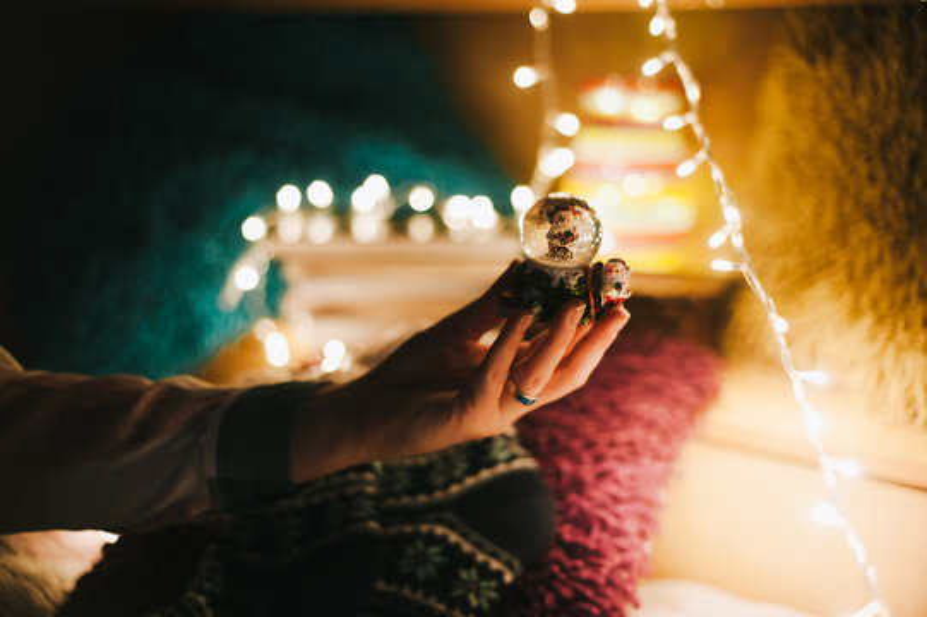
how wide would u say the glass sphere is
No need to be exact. 4 cm
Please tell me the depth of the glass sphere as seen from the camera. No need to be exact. 43 cm
